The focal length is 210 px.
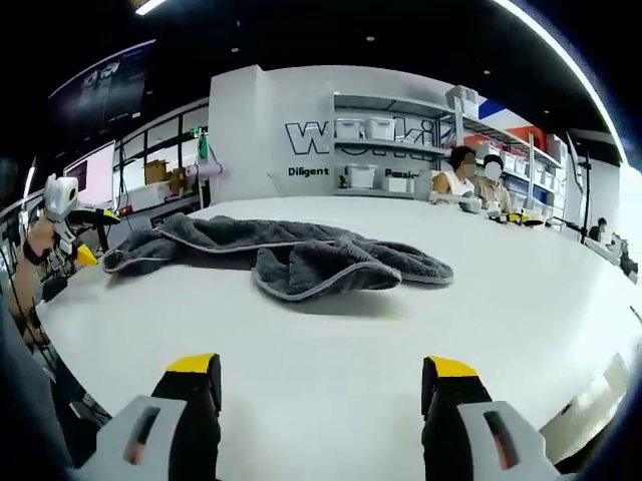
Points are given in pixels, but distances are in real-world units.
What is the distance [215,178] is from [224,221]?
269.8 centimetres

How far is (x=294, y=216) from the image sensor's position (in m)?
0.64

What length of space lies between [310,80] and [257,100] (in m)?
0.77

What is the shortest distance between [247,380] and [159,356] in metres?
0.09

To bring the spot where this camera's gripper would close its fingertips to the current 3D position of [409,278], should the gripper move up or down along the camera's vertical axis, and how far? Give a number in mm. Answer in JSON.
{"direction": "up", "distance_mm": 31}

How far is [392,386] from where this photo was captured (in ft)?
0.40

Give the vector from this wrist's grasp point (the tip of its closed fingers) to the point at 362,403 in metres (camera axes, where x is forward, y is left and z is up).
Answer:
(-0.016, -0.015, -0.038)

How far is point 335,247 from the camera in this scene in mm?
238

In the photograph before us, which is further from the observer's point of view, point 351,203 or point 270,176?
point 270,176

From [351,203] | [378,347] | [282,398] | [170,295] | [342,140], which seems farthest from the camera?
[342,140]

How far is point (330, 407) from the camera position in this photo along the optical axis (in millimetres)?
110

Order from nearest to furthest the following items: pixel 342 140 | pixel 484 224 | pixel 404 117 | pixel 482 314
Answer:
pixel 482 314 → pixel 484 224 → pixel 342 140 → pixel 404 117

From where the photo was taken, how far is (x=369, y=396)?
116 millimetres

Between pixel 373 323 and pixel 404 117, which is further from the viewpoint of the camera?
pixel 404 117

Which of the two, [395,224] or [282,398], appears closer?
[282,398]

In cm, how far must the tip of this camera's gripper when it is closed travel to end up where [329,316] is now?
7.2

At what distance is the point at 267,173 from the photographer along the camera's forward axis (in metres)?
2.56

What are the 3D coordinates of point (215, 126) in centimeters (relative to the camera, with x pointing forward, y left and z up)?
(218.0, 143.1, 176.4)

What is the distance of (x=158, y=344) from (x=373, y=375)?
192mm

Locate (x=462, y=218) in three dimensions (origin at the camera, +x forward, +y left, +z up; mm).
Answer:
(684, -547, 152)

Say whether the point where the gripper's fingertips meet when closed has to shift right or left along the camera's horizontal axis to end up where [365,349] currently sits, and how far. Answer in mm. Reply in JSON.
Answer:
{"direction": "right", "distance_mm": 24}

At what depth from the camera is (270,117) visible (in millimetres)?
2317

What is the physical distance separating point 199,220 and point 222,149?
2.66m

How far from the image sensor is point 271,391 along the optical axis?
121 mm

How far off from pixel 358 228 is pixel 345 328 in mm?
345

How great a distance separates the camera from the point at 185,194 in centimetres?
225.0

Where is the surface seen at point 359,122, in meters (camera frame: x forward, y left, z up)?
(1.904, -0.400, 1.444)
